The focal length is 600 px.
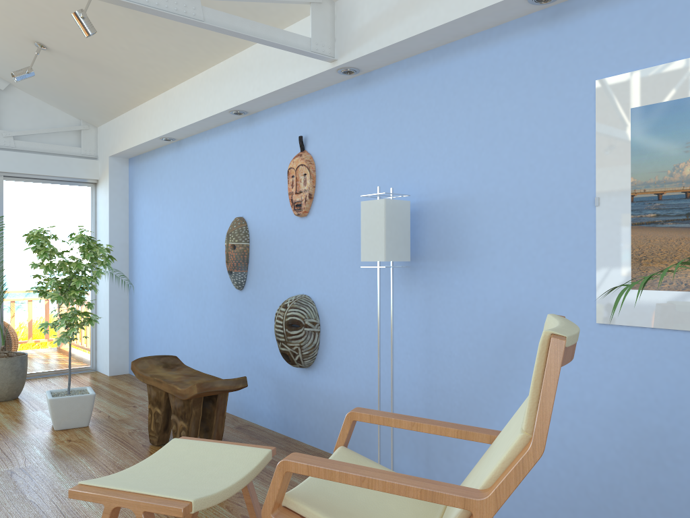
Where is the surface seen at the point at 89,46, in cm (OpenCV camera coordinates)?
(-194, -162, 454)

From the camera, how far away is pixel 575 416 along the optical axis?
2383mm

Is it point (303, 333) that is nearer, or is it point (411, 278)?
point (411, 278)

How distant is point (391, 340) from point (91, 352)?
4405mm

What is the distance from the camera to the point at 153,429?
3724mm

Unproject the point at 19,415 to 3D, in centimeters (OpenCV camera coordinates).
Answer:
(-244, 117, 448)

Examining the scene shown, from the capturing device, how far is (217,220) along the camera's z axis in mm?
4660

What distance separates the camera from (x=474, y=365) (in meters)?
2.76

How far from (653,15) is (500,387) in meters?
1.58

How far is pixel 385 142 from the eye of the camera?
127 inches

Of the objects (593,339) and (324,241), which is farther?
(324,241)

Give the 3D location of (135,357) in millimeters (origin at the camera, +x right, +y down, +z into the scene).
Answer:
(-2103, 982, 5988)

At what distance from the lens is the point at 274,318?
4046 millimetres

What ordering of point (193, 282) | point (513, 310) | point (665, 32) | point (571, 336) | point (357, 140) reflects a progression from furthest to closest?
point (193, 282)
point (357, 140)
point (513, 310)
point (665, 32)
point (571, 336)

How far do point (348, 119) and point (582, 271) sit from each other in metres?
1.66

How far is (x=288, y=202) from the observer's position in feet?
12.9

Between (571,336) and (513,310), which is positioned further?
(513,310)

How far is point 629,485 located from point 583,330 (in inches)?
23.2

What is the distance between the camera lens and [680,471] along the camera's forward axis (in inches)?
81.9

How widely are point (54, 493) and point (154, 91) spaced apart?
10.7 ft

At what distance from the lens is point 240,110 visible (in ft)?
13.7

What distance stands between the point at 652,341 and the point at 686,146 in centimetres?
70

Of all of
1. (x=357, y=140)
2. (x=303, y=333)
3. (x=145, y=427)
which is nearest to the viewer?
(x=357, y=140)
